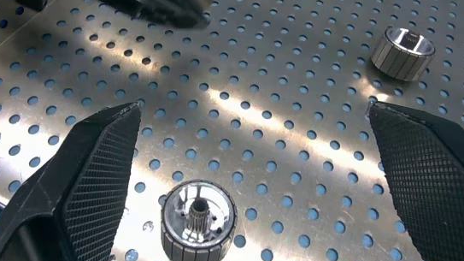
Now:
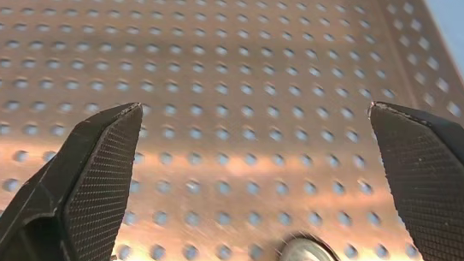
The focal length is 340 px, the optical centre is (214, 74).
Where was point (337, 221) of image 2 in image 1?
hidden
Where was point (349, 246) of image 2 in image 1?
out of view
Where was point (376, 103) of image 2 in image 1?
on the gripper
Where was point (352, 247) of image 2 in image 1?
out of view
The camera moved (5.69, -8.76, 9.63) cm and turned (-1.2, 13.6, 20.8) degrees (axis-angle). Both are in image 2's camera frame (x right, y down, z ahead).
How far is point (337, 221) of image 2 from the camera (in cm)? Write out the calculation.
Match in image 1: hidden, so can't triangulate
Estimated depth ~ 17.2 cm
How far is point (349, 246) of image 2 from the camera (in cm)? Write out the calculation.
Match in image 1: out of view, so can't triangulate
Estimated depth ~ 16.5 cm
